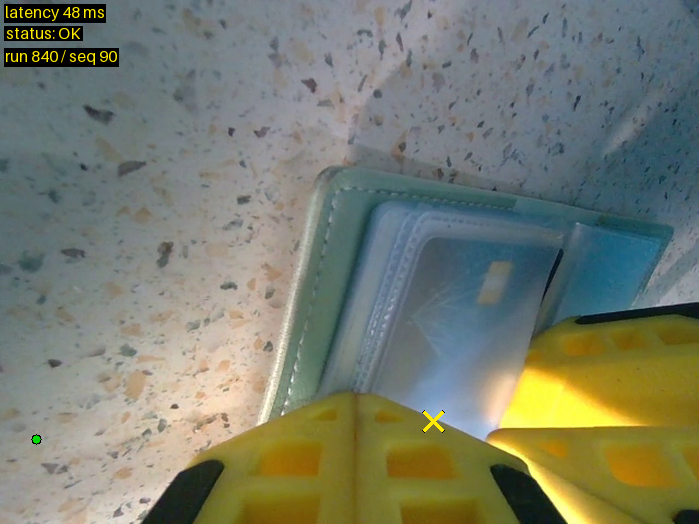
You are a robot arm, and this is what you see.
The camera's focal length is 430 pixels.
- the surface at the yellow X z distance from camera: 76 millimeters
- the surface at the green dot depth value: 68 millimeters
